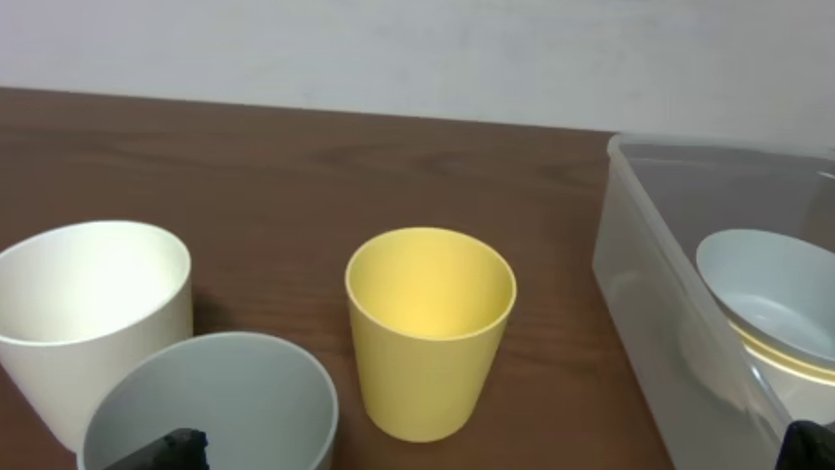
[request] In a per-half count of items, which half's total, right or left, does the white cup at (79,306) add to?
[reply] left
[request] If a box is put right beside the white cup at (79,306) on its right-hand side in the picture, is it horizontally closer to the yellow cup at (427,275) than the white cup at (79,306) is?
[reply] yes
